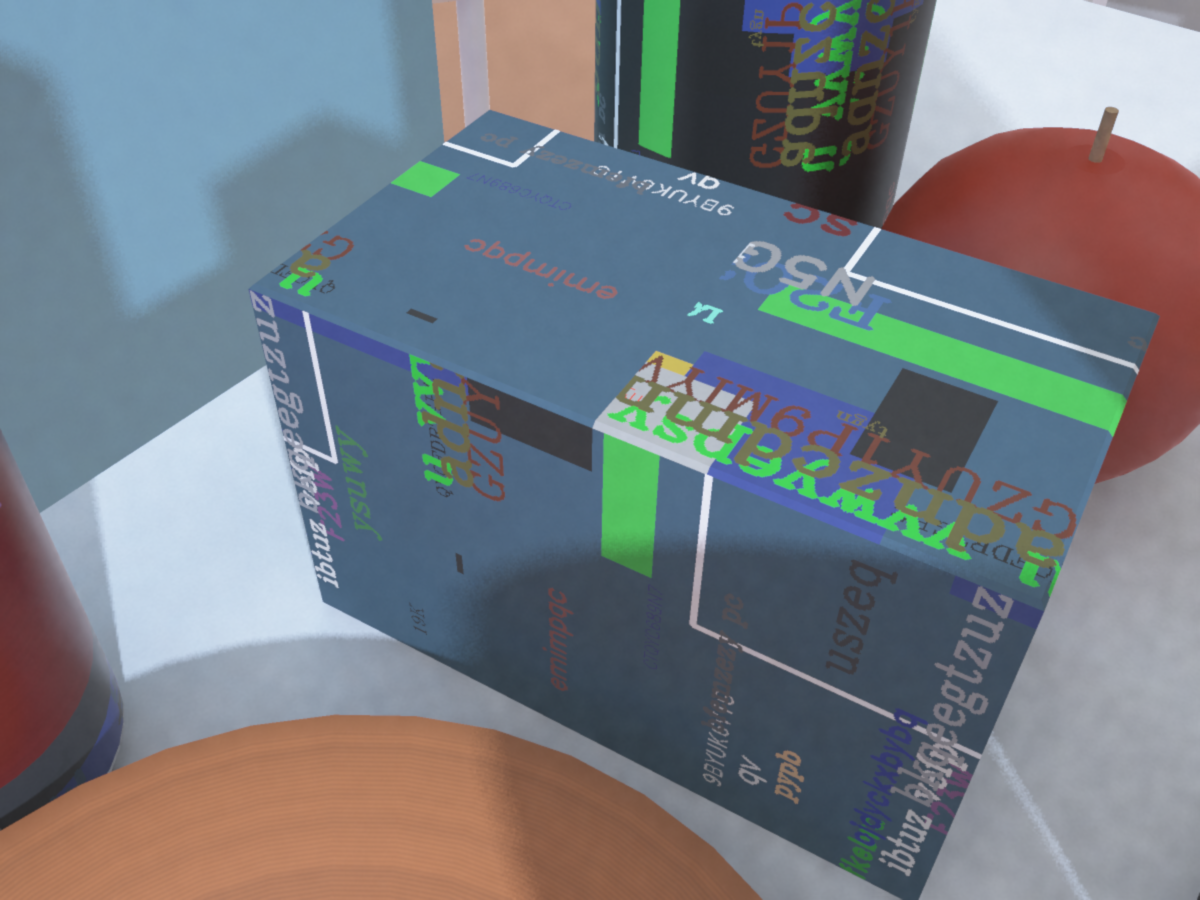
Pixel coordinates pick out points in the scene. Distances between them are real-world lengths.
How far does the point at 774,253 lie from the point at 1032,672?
9.8 centimetres

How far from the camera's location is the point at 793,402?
16.2cm

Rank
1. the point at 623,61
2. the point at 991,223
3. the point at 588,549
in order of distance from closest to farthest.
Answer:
the point at 588,549, the point at 991,223, the point at 623,61

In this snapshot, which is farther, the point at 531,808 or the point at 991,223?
the point at 991,223

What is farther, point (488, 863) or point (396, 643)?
point (396, 643)

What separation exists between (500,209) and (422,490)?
1.90 inches

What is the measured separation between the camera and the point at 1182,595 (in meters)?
0.238

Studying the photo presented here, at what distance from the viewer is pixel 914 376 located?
0.546ft

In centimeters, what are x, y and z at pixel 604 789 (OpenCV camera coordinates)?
(0.1, 5.2, 18.3)

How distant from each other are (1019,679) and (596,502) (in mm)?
103

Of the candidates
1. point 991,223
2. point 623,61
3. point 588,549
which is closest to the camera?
point 588,549

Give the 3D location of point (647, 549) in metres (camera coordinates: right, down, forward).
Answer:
(0.007, 0.014, 0.169)

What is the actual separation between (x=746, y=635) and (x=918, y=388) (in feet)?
0.139

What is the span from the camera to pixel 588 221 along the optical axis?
0.636 ft

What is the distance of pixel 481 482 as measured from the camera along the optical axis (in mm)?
180

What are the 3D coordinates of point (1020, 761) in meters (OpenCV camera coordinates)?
(0.075, 0.055, 0.210)

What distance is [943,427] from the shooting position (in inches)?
6.26

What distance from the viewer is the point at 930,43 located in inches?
16.43

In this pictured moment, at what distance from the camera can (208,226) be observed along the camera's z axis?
0.616 m

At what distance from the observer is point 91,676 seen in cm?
19.4

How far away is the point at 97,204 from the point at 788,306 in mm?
472

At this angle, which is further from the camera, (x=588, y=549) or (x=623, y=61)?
(x=623, y=61)

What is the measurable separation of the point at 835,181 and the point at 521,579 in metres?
0.120
